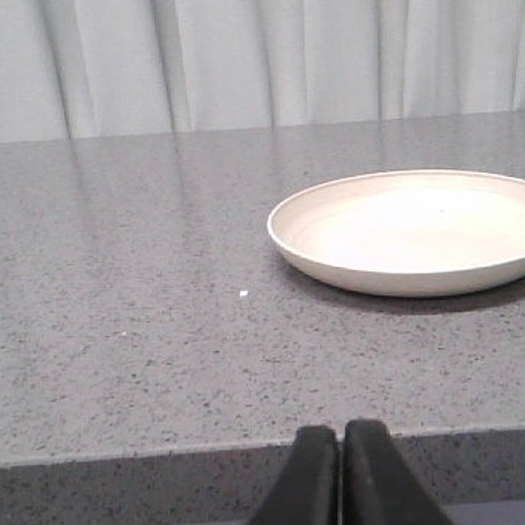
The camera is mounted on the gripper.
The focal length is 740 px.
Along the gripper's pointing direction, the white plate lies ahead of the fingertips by 385 millimetres.
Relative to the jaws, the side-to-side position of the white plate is 62 millimetres to the right.
